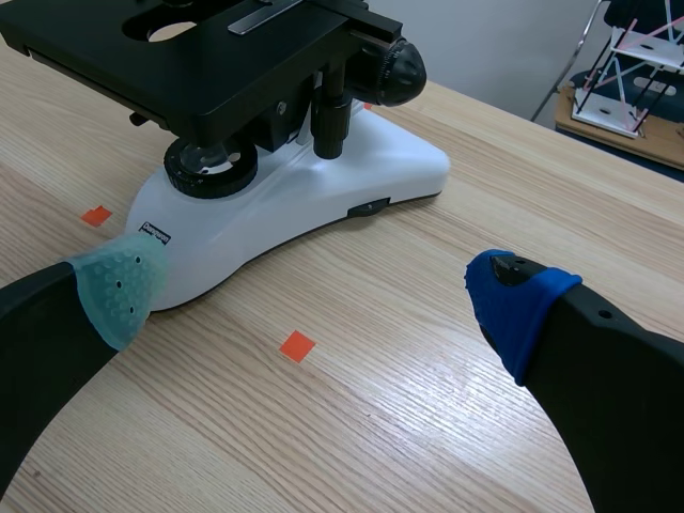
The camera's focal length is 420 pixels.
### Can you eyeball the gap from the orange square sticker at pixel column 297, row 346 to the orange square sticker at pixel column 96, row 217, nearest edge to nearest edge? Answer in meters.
0.20 m

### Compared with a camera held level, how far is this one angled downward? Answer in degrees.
54 deg

